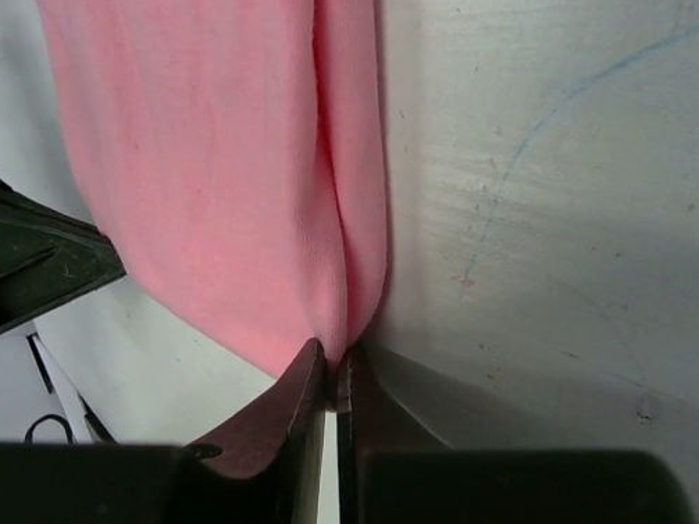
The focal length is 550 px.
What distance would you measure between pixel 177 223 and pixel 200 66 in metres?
0.058

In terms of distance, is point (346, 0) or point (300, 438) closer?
point (300, 438)

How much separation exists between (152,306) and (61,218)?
6.0 centimetres

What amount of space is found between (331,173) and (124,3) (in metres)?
0.094

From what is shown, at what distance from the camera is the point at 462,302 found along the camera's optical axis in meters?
0.113

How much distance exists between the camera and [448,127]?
10.2 cm

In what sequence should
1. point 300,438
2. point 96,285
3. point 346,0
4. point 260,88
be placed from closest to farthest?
point 300,438 → point 346,0 → point 260,88 → point 96,285

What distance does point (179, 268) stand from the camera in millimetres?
191

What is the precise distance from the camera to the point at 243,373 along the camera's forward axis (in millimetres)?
217

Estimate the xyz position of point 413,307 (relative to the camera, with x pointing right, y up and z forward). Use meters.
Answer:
(0.015, -0.011, 0.125)

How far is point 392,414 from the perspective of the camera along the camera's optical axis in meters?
0.092

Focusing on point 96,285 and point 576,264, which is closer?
point 576,264

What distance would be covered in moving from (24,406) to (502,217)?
2.845 feet

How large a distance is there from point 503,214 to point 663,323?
0.032 meters

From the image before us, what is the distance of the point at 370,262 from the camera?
0.125m

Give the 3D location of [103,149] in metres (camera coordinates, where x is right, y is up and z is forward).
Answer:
(-0.095, 0.043, 0.213)

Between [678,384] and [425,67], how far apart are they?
69 mm

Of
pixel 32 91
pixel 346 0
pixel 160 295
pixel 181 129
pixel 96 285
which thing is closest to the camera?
pixel 346 0

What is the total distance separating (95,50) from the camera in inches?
7.45

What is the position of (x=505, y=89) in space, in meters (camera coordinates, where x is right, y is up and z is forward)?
(0.026, 0.028, 0.090)

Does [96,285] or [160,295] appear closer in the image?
[160,295]

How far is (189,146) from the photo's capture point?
16.5 cm

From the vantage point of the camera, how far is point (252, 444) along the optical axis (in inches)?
3.07
